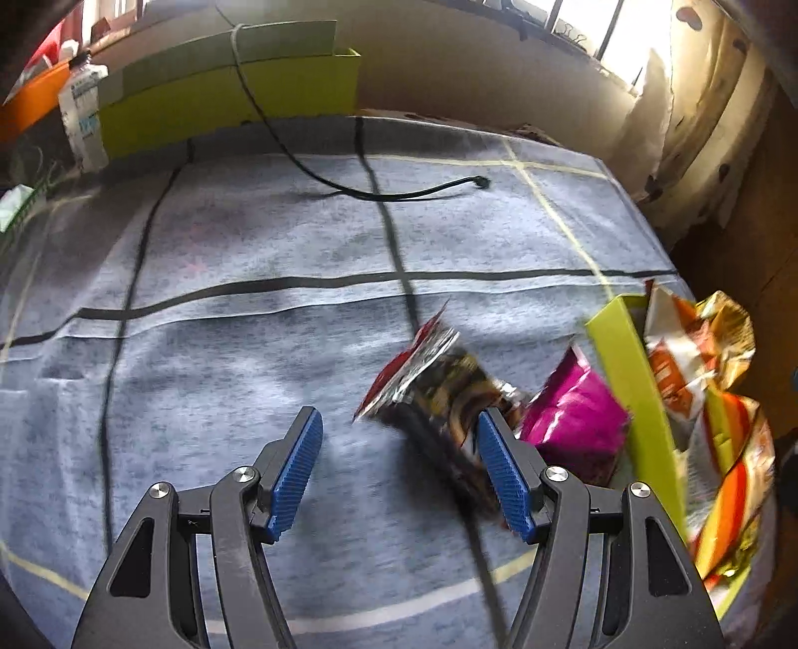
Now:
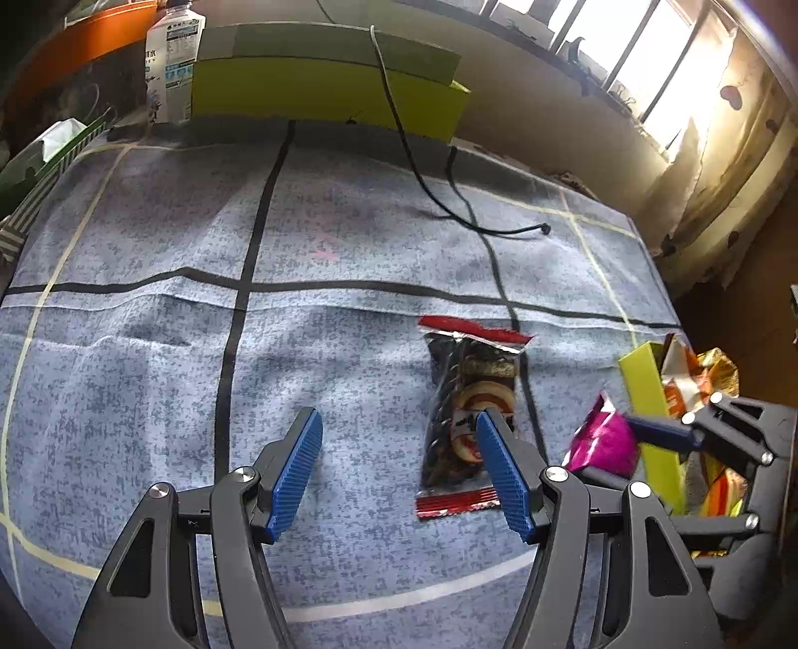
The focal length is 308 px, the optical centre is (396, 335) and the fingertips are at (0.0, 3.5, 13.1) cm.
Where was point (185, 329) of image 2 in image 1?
[81, 364]
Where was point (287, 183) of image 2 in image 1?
[168, 204]
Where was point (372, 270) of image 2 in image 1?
[229, 272]
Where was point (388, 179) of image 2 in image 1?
[269, 171]
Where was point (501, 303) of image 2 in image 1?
[393, 277]
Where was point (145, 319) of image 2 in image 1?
[54, 361]
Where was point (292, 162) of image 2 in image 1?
[178, 181]
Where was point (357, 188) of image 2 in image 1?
[232, 189]
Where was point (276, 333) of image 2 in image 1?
[139, 356]
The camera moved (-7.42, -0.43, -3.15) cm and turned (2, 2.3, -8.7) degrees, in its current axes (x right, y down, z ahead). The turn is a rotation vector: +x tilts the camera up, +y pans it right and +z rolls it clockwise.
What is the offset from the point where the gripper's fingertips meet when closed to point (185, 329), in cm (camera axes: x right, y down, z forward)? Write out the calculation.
Same point in image 1: (81, 364)
Lens distortion: too large to triangulate
Estimated depth ≈ 12.2 cm
Right of the camera ≈ -10.1 cm
Down from the camera ≈ -0.3 cm
Offset = (right, down, depth) - fingertips = (-10.1, -0.3, 12.2) - (0.0, 3.5, 13.1) = (-10.1, -3.8, -0.9) cm
Between the fingers? no
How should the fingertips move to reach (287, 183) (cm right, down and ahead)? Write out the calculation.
Same point in image 1: (168, 204)
Lens distortion: too large to triangulate
Estimated depth ≈ 18.7 cm
Right of the camera ≈ -7.7 cm
Down from the camera ≈ -10.6 cm
Offset = (right, down, depth) - fingertips = (-7.7, -10.6, 18.7) - (0.0, 3.5, 13.1) = (-7.7, -14.1, 5.6) cm
Between the fingers? no
